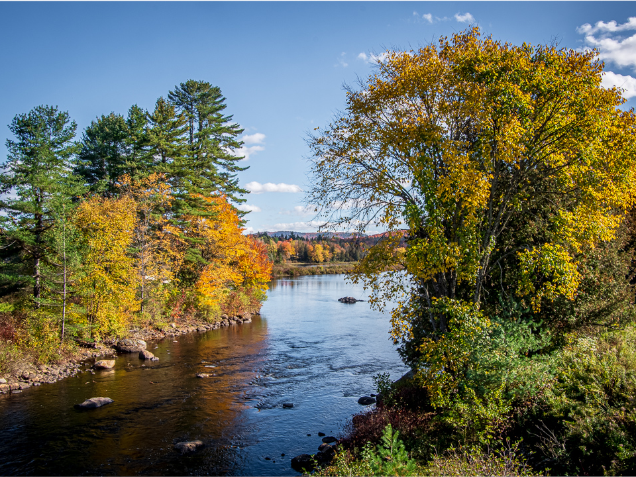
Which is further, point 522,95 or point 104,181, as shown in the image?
point 104,181

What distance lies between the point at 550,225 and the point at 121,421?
15449 millimetres

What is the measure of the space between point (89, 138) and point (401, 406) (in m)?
41.0

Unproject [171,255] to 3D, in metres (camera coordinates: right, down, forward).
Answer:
(-11.19, 1.30, 30.73)

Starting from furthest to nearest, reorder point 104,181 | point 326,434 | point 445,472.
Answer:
point 104,181
point 326,434
point 445,472

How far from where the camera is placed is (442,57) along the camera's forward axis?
490 inches

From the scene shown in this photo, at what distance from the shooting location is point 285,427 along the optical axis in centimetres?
1317

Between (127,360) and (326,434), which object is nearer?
(326,434)

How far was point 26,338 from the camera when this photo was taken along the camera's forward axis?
19.1m

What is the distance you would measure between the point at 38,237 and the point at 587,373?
25.7 meters

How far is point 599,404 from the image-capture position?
27.1 ft

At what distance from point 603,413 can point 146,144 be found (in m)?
33.3

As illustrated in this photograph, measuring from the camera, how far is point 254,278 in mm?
39159

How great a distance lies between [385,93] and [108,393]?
15.5m

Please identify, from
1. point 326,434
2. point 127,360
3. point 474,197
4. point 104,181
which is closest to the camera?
point 474,197

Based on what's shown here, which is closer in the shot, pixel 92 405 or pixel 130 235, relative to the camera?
pixel 92 405

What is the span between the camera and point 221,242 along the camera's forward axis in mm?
34898

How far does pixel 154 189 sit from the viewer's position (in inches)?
1189

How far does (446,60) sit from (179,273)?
1103 inches

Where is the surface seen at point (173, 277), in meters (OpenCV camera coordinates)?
(-11.08, 2.97, 30.70)

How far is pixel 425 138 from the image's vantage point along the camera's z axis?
37.9 feet

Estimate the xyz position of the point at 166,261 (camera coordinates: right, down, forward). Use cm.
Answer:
(-1095, 166, 2904)

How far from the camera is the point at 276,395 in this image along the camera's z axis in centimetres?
1615
